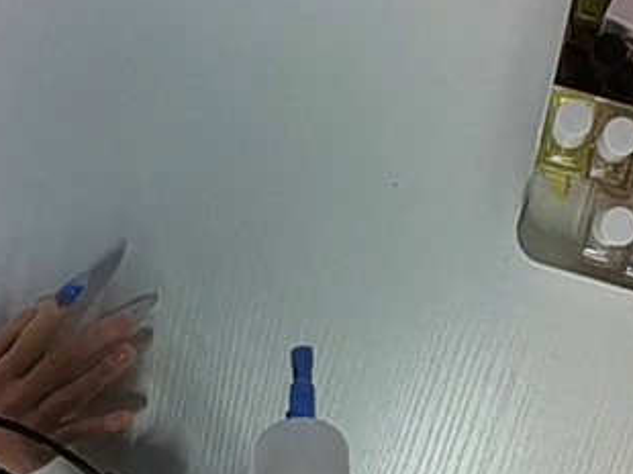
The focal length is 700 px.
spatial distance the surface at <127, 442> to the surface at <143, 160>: 17.0 centimeters.
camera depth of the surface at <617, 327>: 32.4 centimeters.
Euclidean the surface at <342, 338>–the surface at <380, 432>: 5.4 centimeters.
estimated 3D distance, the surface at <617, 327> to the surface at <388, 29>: 19.3 centimeters.
